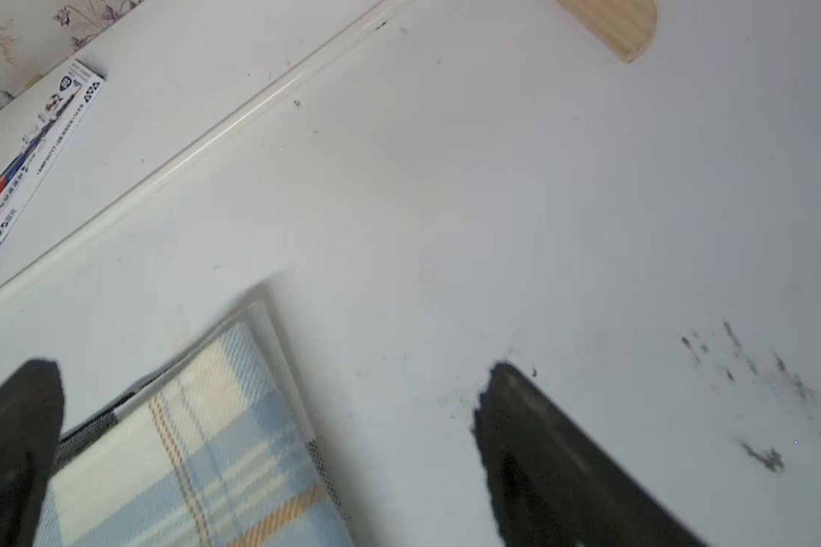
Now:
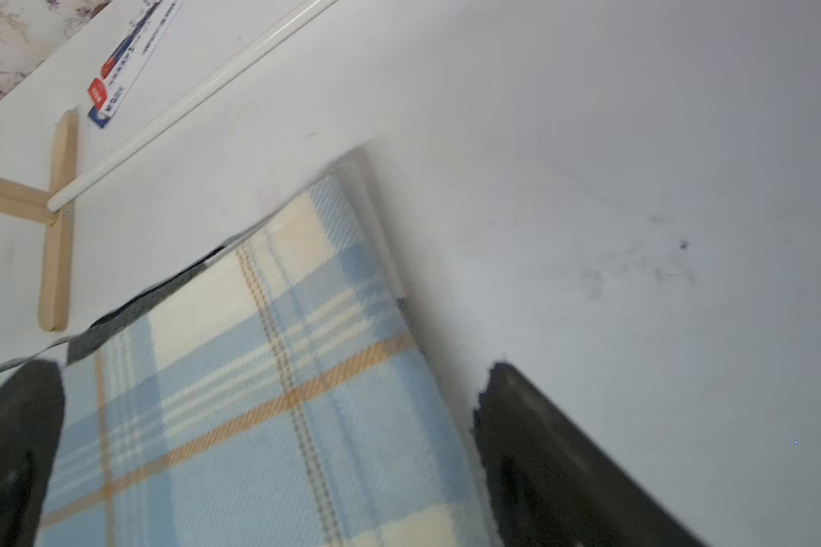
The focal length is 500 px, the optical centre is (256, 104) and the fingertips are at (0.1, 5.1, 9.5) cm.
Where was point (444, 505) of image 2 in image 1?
out of view
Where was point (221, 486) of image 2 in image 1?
out of view
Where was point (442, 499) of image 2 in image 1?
out of view
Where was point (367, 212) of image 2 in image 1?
[275, 355]
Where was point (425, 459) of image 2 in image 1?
out of view
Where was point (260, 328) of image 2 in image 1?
[177, 488]
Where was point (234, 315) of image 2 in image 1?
[149, 476]
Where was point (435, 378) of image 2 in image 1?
[348, 526]
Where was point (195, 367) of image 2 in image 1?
[109, 538]
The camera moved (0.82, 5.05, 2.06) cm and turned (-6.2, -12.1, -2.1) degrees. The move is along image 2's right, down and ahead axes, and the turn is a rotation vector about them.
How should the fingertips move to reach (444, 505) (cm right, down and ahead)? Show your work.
Same point in image 1: out of view, so can't triangulate
Depth by eye: about 19.6 cm
Right of the camera: about 7.3 cm
Down from the camera: about 14.7 cm
From the fingertips = (right, down, depth) - fingertips = (7.3, 14.7, 19.6) - (0.1, 5.1, 9.5) = (7.2, 9.6, 10.1) cm
If I closed now, would that point be between the fingertips? no
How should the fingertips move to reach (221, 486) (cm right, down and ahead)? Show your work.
Same point in image 1: out of view, so can't triangulate
Depth by eye: about 26.3 cm
Right of the camera: about -1.9 cm
Down from the camera: about 18.8 cm
From the fingertips = (right, down, depth) - fingertips = (-1.9, 18.8, 26.3) - (0.1, 5.1, 9.5) = (-2.0, 13.7, 16.8) cm
If I closed now, would that point be between the fingertips? no
